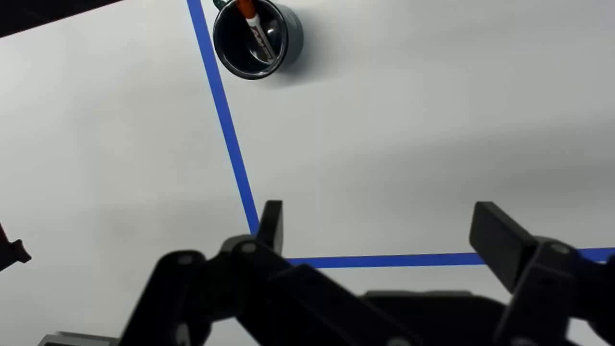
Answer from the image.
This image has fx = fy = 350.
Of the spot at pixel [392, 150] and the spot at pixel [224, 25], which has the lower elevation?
the spot at pixel [392, 150]

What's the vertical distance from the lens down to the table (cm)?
approximately 53.9 cm

